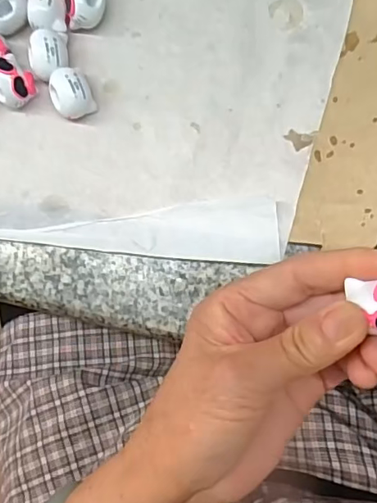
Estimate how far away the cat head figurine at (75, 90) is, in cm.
27.7
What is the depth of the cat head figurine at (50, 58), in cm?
27.9
